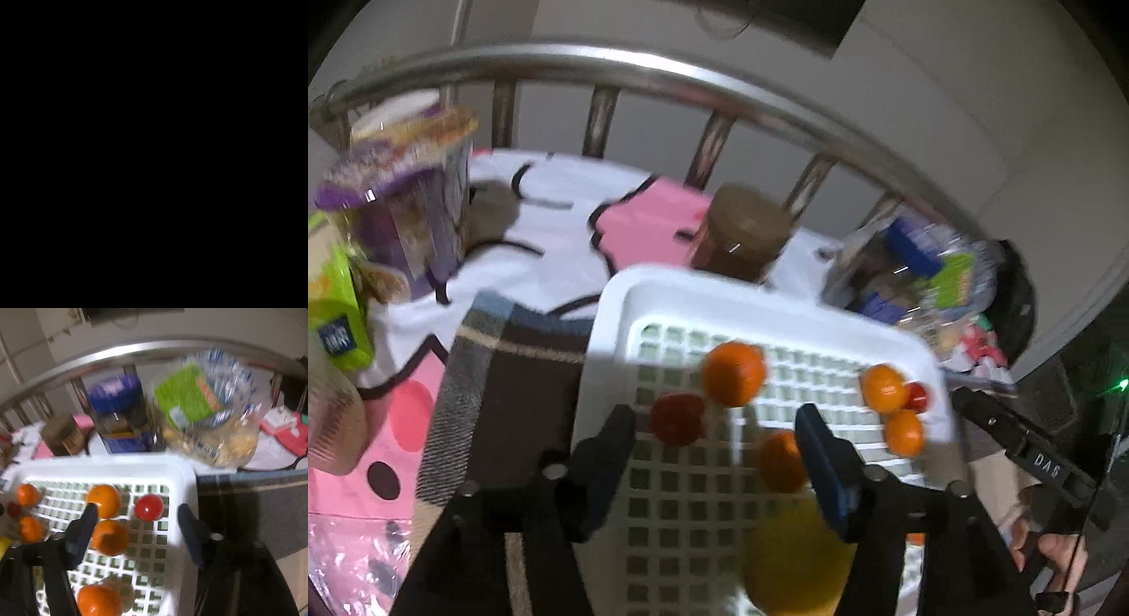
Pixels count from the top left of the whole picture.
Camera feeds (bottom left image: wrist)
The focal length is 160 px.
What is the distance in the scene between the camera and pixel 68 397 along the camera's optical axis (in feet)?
4.578

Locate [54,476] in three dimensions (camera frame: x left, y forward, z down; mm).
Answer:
(161, 213, 23)

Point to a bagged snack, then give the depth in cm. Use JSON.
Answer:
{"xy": [207, 411], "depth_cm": 16.8}

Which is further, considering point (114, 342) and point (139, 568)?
point (114, 342)

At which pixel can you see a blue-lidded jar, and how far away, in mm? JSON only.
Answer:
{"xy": [117, 409], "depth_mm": 152}

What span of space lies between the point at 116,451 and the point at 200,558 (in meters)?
0.157

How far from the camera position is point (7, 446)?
1.047 feet

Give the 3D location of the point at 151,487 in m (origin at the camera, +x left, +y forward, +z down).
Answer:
(0.002, 0.190, 0.032)

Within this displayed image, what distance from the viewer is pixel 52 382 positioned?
30.4 centimetres

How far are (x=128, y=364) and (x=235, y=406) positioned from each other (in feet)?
0.827

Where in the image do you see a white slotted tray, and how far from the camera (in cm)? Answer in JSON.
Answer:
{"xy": [185, 479], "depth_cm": 16.6}

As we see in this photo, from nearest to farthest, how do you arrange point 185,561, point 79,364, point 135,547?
point 185,561
point 135,547
point 79,364

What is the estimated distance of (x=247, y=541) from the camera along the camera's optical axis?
0.457ft

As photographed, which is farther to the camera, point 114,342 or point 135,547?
point 114,342

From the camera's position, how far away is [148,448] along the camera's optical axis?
0.657 feet

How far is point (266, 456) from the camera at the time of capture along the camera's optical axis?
0.215 m

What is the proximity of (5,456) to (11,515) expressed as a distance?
24.9 cm

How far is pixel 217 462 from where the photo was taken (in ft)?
0.662

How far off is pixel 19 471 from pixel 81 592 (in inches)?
9.89

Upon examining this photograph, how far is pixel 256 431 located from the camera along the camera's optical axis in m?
0.189
